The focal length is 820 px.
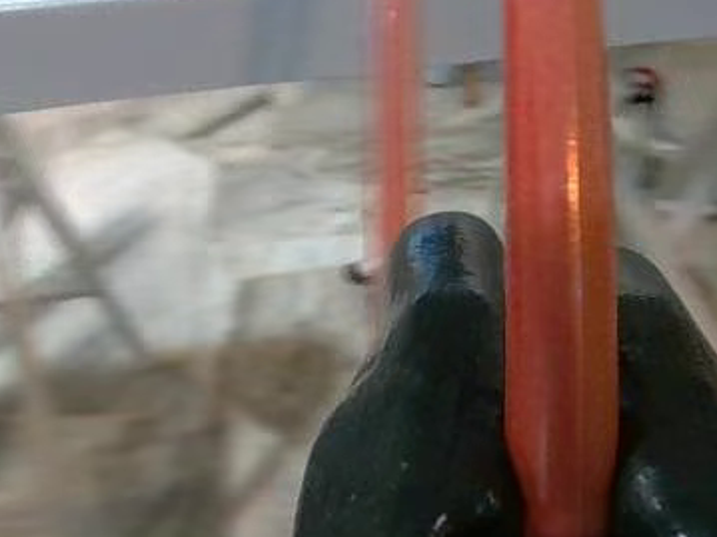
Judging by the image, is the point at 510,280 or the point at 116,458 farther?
the point at 116,458

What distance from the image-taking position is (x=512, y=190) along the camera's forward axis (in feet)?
0.20

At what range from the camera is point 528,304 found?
0.192 ft

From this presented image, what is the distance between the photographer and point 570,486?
5.8cm

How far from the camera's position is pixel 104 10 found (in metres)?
0.28

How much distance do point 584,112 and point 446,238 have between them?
31 millimetres

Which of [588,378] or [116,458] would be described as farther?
[116,458]

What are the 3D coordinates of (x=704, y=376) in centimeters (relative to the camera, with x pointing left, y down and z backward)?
(-2.8, 0.9, -6.2)

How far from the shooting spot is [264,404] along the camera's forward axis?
1.09 metres

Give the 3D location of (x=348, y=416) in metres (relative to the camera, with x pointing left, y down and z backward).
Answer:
(0.001, 0.012, -0.068)

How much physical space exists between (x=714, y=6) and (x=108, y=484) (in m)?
0.93

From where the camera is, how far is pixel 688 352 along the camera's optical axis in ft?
0.21

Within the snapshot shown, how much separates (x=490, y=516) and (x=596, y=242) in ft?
0.07

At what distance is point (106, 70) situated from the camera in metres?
0.30

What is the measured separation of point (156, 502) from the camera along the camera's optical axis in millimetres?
1003

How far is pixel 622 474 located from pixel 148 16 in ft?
0.86

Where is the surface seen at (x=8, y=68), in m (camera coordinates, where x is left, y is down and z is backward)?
(0.121, -0.070, -0.296)

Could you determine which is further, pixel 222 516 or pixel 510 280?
pixel 222 516

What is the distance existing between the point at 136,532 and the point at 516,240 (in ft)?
3.28

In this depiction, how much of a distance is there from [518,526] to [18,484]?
1.11 m

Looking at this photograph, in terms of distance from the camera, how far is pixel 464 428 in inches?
2.38
